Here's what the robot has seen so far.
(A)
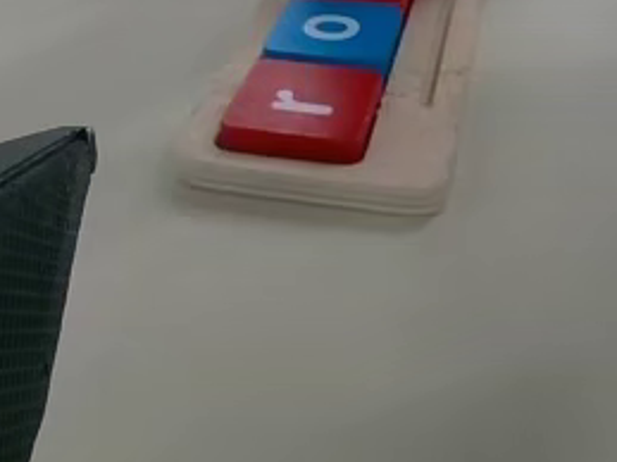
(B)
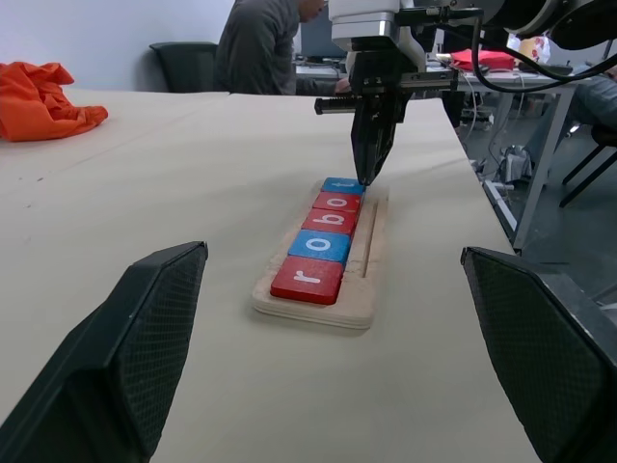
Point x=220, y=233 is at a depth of 0.251 m.
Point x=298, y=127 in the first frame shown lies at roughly 0.192 m from the camera.
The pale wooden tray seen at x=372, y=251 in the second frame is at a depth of 0.218 m.
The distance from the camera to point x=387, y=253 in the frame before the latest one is 0.177 m.
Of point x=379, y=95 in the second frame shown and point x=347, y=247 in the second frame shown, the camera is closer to point x=347, y=247 in the second frame shown.
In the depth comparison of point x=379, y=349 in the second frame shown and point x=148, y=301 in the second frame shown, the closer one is point x=148, y=301 in the second frame shown.
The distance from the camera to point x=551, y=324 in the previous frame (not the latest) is 0.160 m.
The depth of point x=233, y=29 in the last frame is 0.996 m.
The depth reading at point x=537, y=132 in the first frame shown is 0.208 m.
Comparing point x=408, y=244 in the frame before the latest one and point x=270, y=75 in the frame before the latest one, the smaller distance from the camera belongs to point x=408, y=244 in the frame before the latest one.
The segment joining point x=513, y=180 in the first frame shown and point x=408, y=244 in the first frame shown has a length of 0.031 m.
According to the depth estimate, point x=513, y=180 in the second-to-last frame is 0.194 m from the camera.
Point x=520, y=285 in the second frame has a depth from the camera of 0.076 m.
